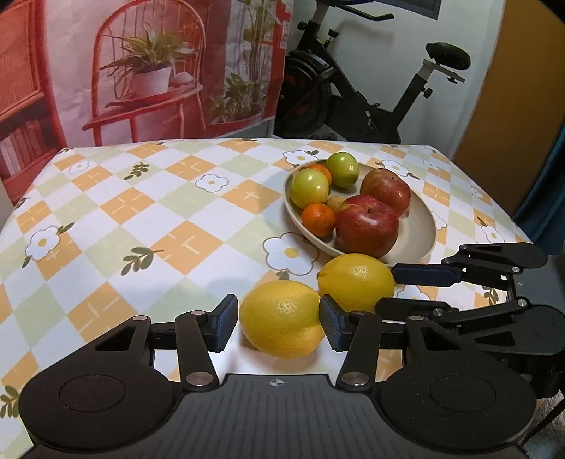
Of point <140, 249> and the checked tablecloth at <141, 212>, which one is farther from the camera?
the checked tablecloth at <141, 212>
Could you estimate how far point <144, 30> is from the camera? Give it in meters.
0.498 m
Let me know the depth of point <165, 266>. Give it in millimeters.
236 mm
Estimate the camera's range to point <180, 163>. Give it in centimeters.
36.3 cm
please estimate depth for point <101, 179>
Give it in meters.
0.318 m
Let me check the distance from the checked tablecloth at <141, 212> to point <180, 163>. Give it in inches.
4.6 in
